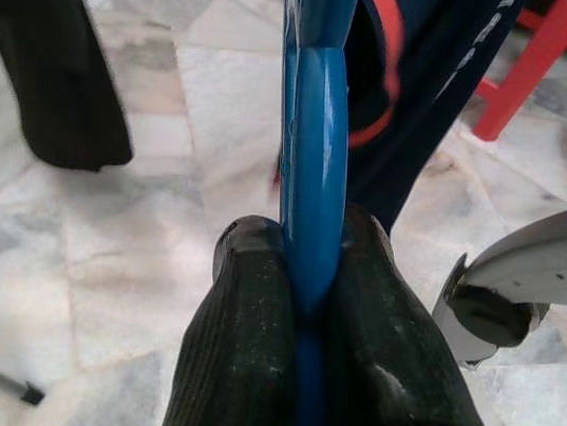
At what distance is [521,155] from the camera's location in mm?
1062

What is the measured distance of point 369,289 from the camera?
0.064 m

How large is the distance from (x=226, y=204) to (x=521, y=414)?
69.1 cm

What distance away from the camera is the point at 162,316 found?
2.629ft

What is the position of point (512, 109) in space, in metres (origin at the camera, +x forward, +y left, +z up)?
(1.011, -0.532, 0.241)

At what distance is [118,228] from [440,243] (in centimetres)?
68.3

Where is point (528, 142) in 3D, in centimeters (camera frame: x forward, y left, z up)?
(108.4, -60.8, 17.6)

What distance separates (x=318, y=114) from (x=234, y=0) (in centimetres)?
131.1

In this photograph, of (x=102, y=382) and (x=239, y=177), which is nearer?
(x=102, y=382)

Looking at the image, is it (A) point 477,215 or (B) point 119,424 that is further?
(A) point 477,215

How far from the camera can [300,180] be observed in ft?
0.227

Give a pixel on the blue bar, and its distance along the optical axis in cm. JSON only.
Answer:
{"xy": [313, 167], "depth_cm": 6.8}

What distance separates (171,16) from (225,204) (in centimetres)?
61.6

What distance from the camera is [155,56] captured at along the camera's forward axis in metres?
1.098

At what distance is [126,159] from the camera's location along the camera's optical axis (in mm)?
716

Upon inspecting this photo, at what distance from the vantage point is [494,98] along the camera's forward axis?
40.37 inches

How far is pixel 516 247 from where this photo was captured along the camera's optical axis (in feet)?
1.171

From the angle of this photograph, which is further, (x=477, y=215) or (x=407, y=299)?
(x=477, y=215)
